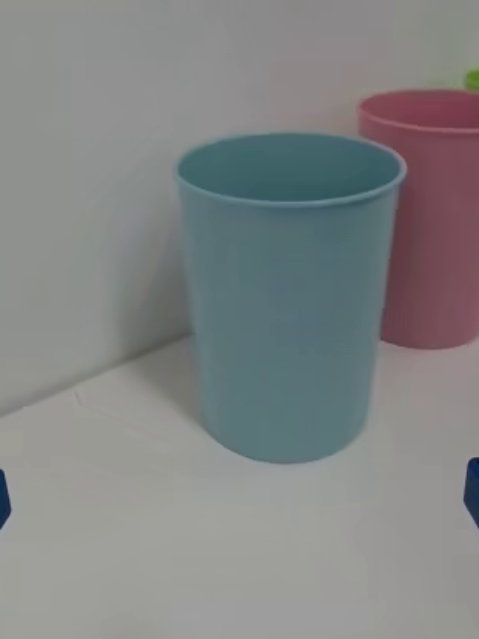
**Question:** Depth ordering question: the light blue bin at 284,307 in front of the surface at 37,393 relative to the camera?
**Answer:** Yes

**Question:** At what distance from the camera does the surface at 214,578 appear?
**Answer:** 401 millimetres

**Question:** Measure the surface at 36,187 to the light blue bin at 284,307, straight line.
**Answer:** 232 millimetres

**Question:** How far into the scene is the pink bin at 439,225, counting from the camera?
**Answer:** 546 millimetres

